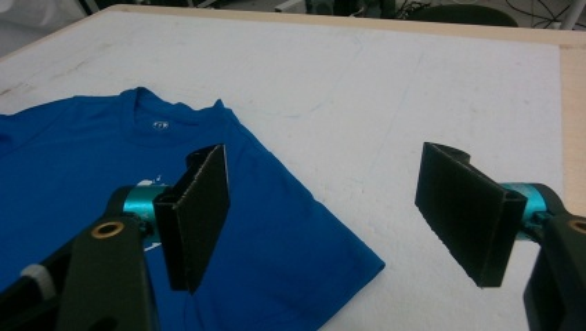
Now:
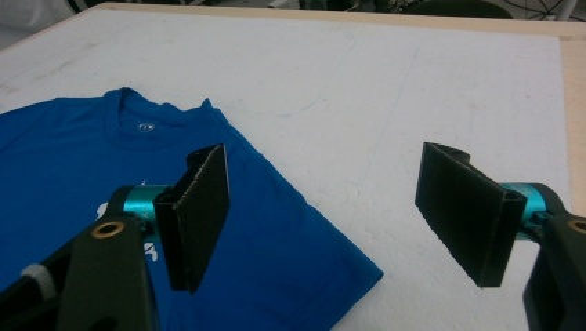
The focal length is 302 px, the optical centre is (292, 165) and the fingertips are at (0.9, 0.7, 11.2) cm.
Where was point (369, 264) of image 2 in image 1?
[372, 255]
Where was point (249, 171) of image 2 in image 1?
[259, 168]
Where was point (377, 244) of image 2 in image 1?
[380, 238]
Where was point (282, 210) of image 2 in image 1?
[290, 205]
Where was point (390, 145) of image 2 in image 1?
[393, 146]
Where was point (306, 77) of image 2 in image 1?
[313, 80]
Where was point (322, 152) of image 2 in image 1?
[329, 151]
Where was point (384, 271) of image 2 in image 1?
[386, 262]
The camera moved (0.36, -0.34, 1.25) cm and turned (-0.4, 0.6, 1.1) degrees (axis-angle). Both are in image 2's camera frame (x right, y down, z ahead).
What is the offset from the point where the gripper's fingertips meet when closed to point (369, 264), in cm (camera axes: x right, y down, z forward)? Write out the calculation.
Match in image 1: (372, 255)
Lens distortion: small
Corrected for the turn = (372, 255) rotated by (0.4, -0.6, -1.1) degrees = (370, 251)
Disparity in y = 251 - 264 = -13 px
Pixels from centre = 251 - 165 = 86 px
Depth = (focal length * move down - pixels from centre * move ahead) / disparity = (302 * (-0.34) - 86 * 1.25) / (-13) = (-102.68 - 107.5) / (-13) = -210.18 / (-13) = 16.2 cm
Right of the camera = (x - centre x) * depth / focal length = (369 - 292) * 16.2 / 302 = 4.1 cm
Down from the camera = (y - centre y) * depth / focal length = (264 - 165) * 16.2 / 302 = 5.3 cm
Offset = (right, down, depth) - fingertips = (4.1, 5.3, 16.2) - (0.9, 0.7, 11.2) = (3.2, 4.6, 5.0) cm
Between the fingers? no
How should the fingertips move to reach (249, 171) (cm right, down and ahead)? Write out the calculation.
Match in image 1: (259, 168)
Lens distortion: small
Corrected for the turn = (259, 168) rotated by (0.4, -0.6, -1.1) degrees = (256, 167)
Disparity in x = 256 - 249 = 7 px, too small to triangulate
Depth by eye ≈ 22.5 cm
Right of the camera = (x - centre x) * depth / focal length = (249 - 292) * 22.5 / 302 = -3.2 cm
Down from the camera = (y - centre y) * depth / focal length = (171 - 165) * 22.5 / 302 = 0.4 cm
Offset = (right, down, depth) - fingertips = (-3.2, 0.4, 22.5) - (0.9, 0.7, 11.2) = (-4.1, -0.3, 11.3) cm
Between the fingers? no
